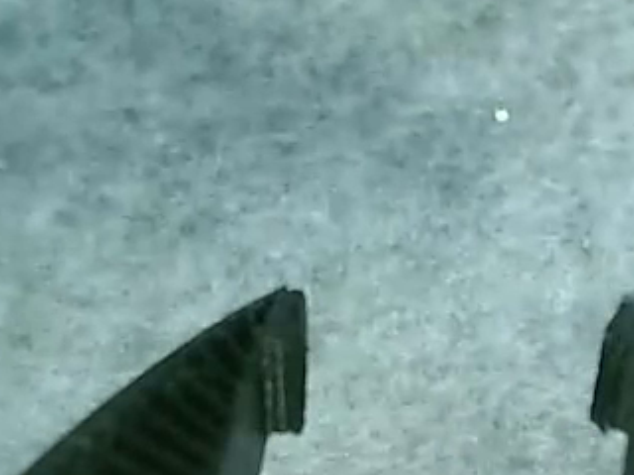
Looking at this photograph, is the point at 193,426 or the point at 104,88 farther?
the point at 104,88

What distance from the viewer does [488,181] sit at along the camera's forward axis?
0.470ft

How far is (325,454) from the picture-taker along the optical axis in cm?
16.5

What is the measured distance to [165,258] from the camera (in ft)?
0.495

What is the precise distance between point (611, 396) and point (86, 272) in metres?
0.086

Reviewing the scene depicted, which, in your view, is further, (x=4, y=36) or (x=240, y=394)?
(x=4, y=36)

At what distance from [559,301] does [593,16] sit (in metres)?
0.049

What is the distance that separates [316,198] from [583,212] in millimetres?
44

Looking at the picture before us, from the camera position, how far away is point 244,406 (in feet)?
0.358

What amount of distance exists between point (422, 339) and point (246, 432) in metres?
0.053

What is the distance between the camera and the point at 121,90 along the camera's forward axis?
140 millimetres

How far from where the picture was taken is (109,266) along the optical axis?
152 millimetres

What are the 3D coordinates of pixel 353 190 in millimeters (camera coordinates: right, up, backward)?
(6, 8, -145)

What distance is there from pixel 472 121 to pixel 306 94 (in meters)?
0.027

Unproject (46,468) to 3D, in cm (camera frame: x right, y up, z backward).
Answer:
(-2.6, -2.2, -9.2)

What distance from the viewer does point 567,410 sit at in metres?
0.159

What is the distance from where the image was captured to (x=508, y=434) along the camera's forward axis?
162 millimetres

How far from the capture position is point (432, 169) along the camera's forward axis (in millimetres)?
143

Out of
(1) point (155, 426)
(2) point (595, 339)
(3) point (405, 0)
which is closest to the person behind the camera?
(1) point (155, 426)

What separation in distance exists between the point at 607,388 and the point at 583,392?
0.140 ft

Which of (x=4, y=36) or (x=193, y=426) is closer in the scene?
(x=193, y=426)

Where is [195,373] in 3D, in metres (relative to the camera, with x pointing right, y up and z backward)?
(-0.014, -0.016, -0.108)

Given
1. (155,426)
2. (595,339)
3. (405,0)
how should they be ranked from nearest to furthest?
(155,426)
(405,0)
(595,339)
